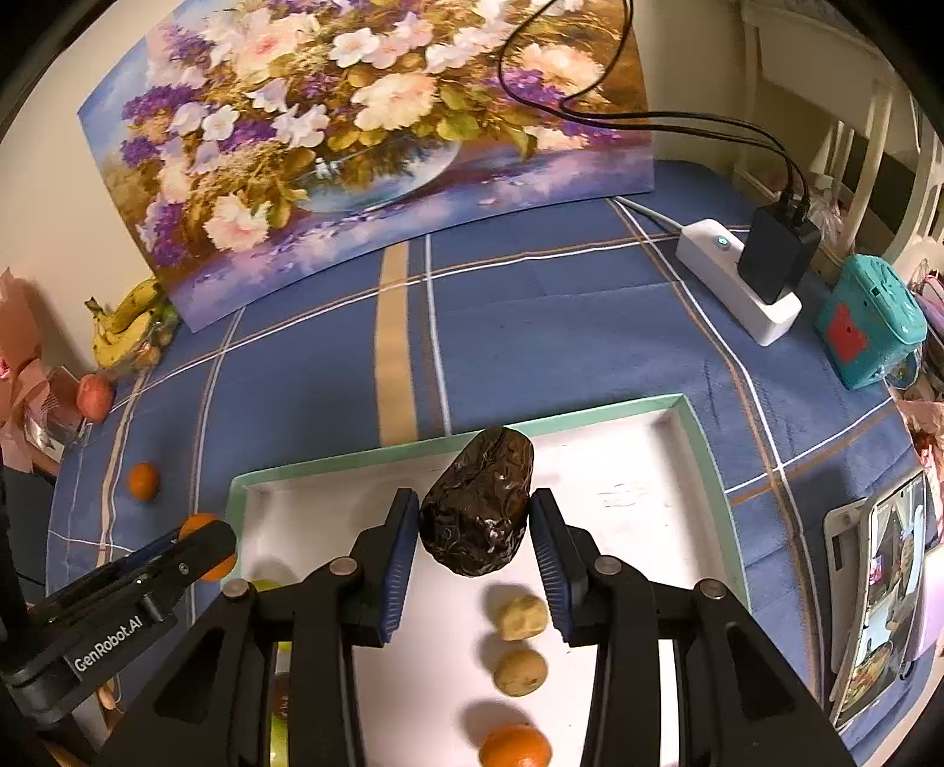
Sliding the power strip straight sideways out of the frame, which way is the longer trip, left or right? -> left
The power strip would end up on which side, left or right, if the picture were turned through 180°? -> left
